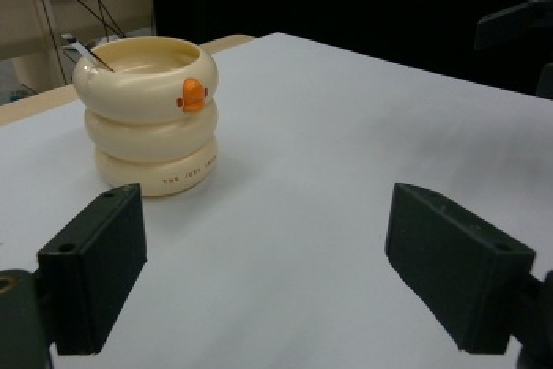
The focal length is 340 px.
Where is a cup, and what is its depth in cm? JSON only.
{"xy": [152, 111], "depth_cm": 21.9}
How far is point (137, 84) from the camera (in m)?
0.211
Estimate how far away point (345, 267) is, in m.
0.226
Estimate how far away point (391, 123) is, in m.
0.385
